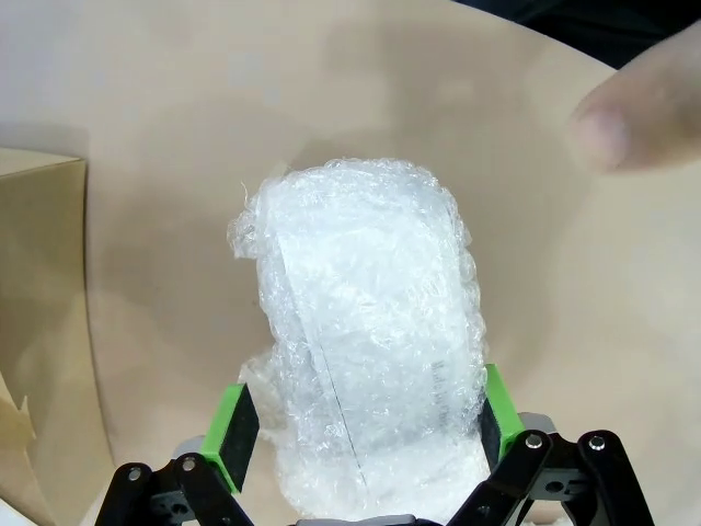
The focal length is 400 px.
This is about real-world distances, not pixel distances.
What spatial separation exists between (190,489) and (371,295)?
0.068m

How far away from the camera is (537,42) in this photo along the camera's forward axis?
0.147 m

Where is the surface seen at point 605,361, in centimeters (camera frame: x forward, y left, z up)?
(19.7, -14.7, -5.4)

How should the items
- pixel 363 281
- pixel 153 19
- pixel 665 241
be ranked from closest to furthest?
1. pixel 363 281
2. pixel 153 19
3. pixel 665 241

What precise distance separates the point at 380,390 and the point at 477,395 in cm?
3.1

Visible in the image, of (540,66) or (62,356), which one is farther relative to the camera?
(62,356)

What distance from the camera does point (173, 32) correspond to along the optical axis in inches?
6.00

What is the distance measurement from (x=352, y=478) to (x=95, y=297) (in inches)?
7.08

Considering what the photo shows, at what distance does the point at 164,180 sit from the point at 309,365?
128 mm

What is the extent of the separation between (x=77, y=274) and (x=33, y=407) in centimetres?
8.0

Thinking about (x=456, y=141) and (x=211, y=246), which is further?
(x=211, y=246)

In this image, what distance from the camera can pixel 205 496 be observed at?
80mm

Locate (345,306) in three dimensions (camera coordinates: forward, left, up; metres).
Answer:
(0.102, 0.002, -0.009)

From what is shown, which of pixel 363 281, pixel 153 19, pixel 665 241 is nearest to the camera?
pixel 363 281

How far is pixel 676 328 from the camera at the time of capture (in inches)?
7.42

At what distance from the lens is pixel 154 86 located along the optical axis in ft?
0.530

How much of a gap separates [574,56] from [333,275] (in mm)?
156

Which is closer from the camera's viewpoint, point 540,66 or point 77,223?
point 540,66

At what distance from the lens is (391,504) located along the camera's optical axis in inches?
4.89

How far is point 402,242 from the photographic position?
100 millimetres

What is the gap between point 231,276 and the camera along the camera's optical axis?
0.191 meters

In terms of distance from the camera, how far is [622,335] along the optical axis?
19.1 centimetres

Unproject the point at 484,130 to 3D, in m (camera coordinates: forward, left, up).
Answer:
(0.163, -0.058, 0.061)
